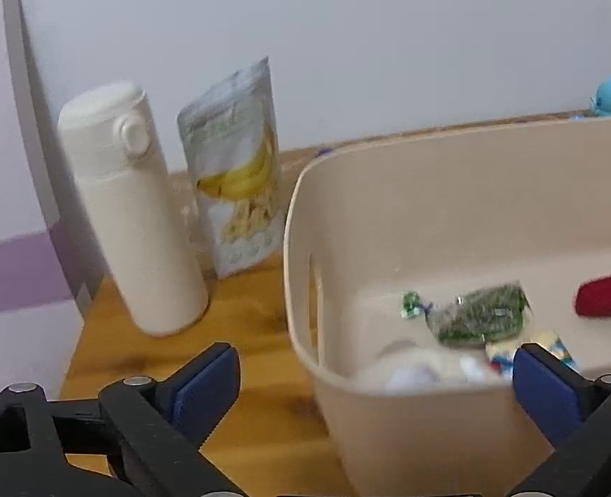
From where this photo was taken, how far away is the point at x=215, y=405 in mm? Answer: 129
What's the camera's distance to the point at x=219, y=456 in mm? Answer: 296
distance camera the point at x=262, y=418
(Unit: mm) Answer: 317
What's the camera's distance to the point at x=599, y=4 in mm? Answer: 558
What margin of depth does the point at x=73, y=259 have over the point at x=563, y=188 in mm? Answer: 294
